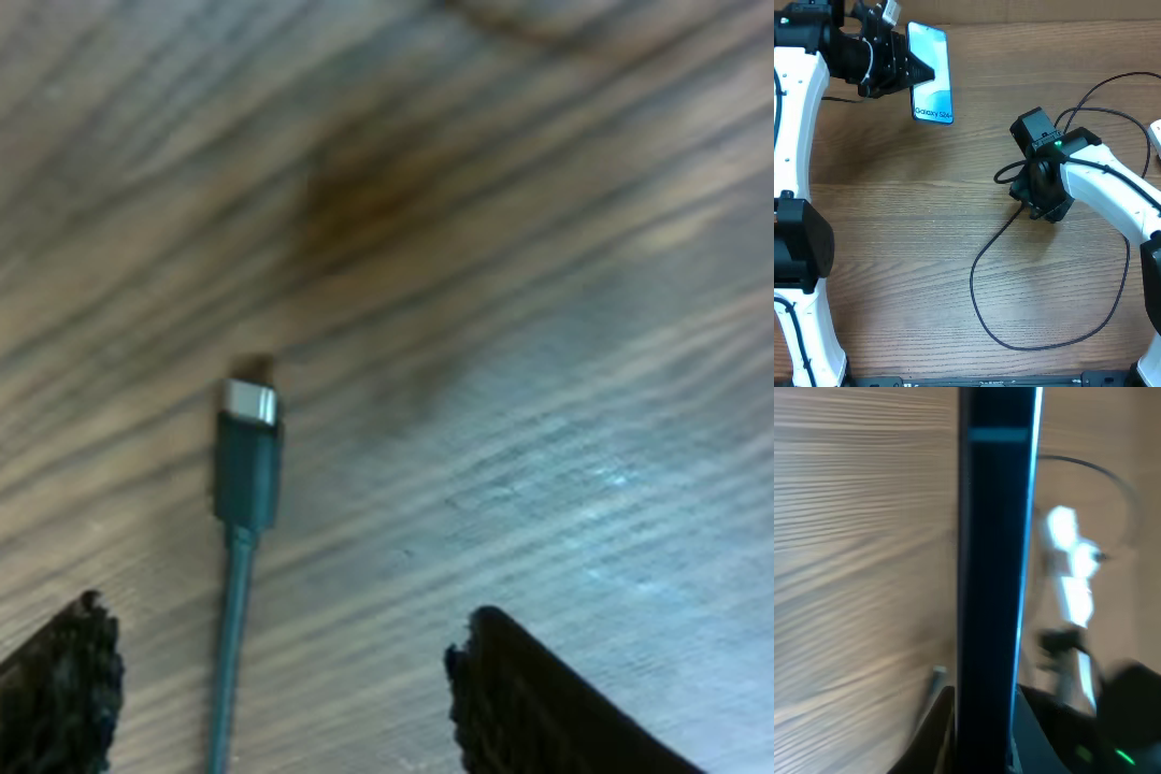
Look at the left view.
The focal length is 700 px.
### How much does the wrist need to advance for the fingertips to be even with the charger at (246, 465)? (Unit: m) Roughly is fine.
0.04 m.

